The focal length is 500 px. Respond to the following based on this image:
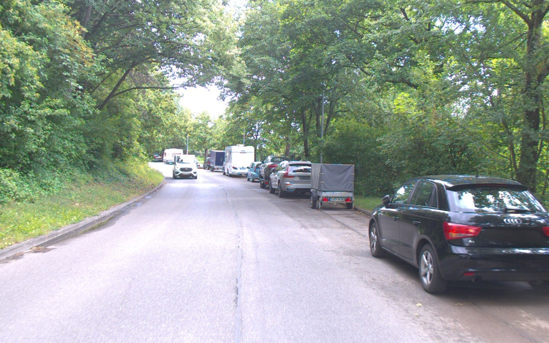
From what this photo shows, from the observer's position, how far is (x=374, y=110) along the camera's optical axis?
26.6 meters

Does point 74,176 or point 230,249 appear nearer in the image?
point 230,249

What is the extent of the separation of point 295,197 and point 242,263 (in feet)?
51.1

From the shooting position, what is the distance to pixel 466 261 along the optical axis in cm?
584

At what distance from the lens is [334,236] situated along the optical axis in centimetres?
1103

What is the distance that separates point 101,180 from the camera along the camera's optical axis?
68.8 ft

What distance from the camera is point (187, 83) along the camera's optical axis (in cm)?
3014

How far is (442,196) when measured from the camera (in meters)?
6.56

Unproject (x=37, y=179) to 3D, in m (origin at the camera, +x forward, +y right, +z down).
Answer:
(13.67, -6.42, 0.19)

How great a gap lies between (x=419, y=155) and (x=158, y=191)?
49.5ft

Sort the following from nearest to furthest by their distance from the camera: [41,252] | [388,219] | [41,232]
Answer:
[388,219]
[41,252]
[41,232]

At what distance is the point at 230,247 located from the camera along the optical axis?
373 inches

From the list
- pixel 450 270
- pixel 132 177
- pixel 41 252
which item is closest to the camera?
pixel 450 270

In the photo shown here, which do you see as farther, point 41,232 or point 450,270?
point 41,232

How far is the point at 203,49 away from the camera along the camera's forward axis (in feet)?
68.9

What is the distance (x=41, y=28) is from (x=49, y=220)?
3993mm

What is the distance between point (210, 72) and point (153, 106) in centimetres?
1676

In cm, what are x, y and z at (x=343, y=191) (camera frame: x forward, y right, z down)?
(1742, 241, 66)

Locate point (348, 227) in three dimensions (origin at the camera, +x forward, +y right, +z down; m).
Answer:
(12.62, 1.86, 1.35)

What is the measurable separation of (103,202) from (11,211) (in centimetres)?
563

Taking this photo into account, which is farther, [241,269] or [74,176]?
[74,176]

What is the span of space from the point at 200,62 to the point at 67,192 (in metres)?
10.6

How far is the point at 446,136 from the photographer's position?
1370 centimetres
